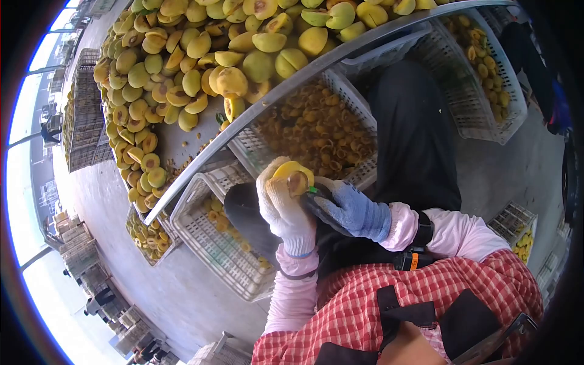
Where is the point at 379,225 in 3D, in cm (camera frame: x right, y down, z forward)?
(12.2, 6.2, 23.9)

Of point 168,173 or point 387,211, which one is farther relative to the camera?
point 168,173

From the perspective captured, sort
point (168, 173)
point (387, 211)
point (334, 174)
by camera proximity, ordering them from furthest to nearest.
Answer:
point (334, 174)
point (168, 173)
point (387, 211)

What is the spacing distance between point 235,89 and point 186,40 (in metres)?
0.189

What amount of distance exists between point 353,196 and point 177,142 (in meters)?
0.433

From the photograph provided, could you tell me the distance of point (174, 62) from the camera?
0.938 ft

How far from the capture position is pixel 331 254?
393mm

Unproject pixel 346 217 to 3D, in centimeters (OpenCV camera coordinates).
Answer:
(6.9, 4.6, 23.1)

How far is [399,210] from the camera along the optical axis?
0.818 feet

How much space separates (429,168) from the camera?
24.3cm

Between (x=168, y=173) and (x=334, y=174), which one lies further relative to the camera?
(x=334, y=174)

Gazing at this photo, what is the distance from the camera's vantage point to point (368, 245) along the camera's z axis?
0.970 feet

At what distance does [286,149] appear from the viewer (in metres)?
0.690

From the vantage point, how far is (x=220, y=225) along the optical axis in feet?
2.811

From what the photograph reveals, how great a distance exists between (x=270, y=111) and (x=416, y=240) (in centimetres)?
68.0

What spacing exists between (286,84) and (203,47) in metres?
0.210

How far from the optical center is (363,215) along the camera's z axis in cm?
23.5

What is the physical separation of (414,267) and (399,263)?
2.7 cm

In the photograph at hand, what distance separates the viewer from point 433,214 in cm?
24.0

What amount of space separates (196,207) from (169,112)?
1.866ft

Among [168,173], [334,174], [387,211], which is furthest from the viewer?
[334,174]

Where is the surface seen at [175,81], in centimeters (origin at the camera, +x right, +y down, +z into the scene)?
(-28.3, -24.1, 34.1)
